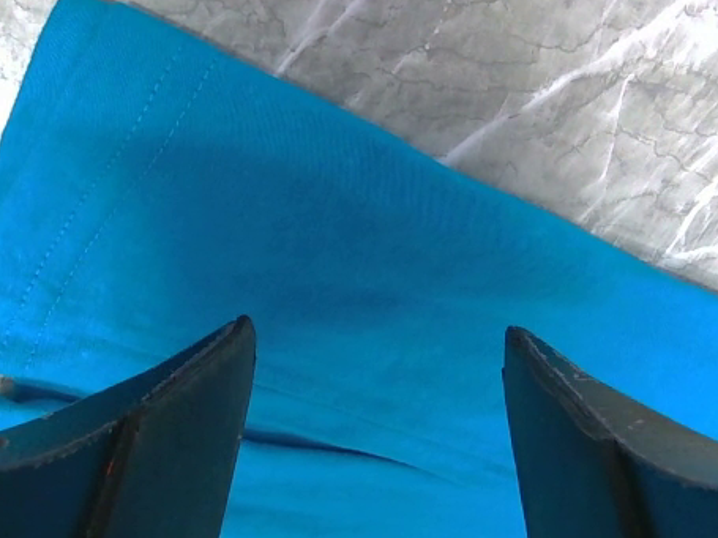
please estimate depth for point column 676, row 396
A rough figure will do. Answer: 21 cm
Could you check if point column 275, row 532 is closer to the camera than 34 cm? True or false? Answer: true
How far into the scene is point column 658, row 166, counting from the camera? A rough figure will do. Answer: 17 cm
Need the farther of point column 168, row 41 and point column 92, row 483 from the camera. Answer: point column 168, row 41
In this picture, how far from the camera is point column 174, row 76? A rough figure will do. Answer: 13 cm
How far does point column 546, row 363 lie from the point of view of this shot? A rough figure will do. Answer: 11 cm
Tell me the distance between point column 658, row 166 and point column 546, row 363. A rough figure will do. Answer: 8 cm
